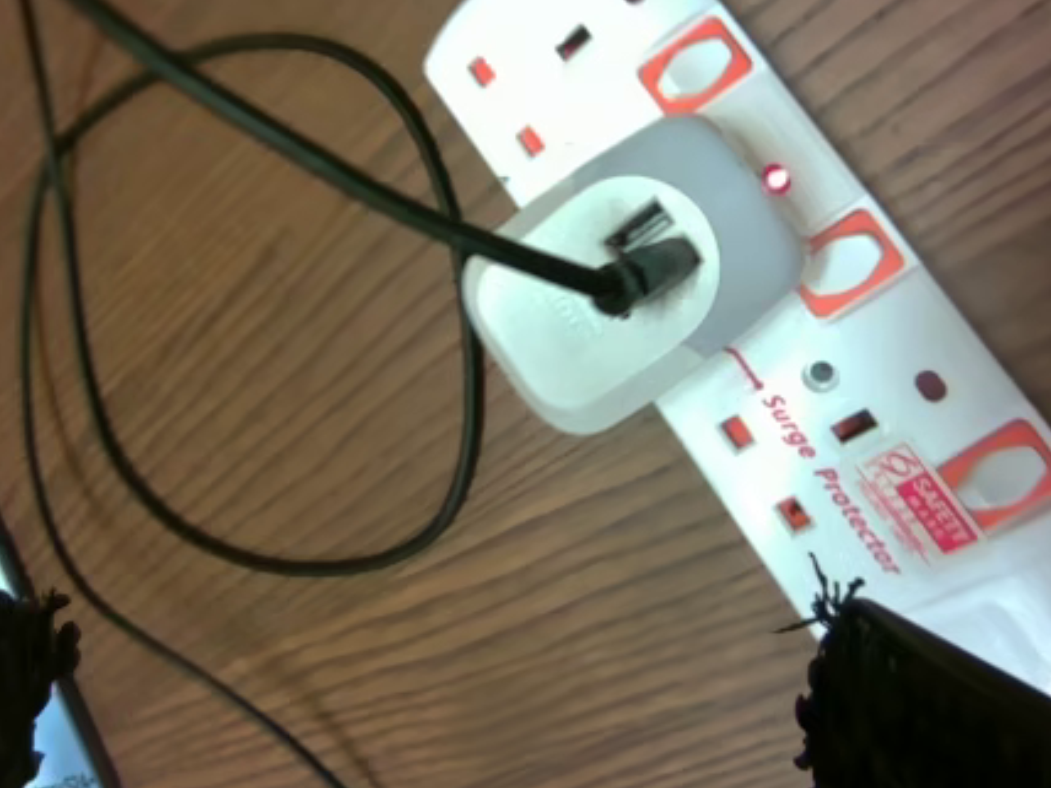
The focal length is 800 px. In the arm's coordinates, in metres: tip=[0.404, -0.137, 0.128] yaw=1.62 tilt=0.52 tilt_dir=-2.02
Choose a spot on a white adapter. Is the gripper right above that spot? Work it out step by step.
White adapter: pixel (590, 364)
Spot straight below the gripper: (652, 410)
Offset right in the picture ≈ -0.007 m
Offset up in the picture ≈ 0.016 m
Picture right, in the arm's axes = (cos(yaw), sin(yaw)) = (cos(1.62), sin(1.62)) = (-0.049, 0.999)
Picture up, in the arm's axes = (-sin(yaw), cos(yaw)) = (-0.999, -0.049)
Move = offset right × picture right + offset up × picture up = -0.007 × (-0.049, 0.999) + 0.016 × (-0.999, -0.049) = (-0.016, -0.008) m
Goal = tip + move = (0.404, -0.137) + (-0.016, -0.008) = (0.388, -0.145) m
Length of the move = √((-0.016)² + (-0.008)²) = 0.018 m
Lined up (within 0.02 m)? 0.018 < 0.02, so yes
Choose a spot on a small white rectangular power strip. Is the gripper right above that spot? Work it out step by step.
Small white rectangular power strip: pixel (885, 462)
Spot straight below the gripper: (652, 410)
Offset right in the picture ≈ 0.052 m
Offset up in the picture ≈ -0.005 m
Picture right, in the arm's axes = (cos(yaw), sin(yaw)) = (cos(1.62), sin(1.62)) = (-0.049, 0.999)
Picture up, in the arm's axes = (-sin(yaw), cos(yaw)) = (-0.999, -0.049)
Move = offset right × picture right + offset up × picture up = 0.052 × (-0.049, 0.999) + (-0.005) × (-0.999, -0.049) = (0.002, 0.052) m
Goal = tip + move = (0.404, -0.137) + (0.002, 0.052) = (0.406, -0.085) m
Length of the move = √(0.002² + 0.052²) = 0.052 m
Lined up (within 0.02 m)? 0.052 ≥ 0.02, so no
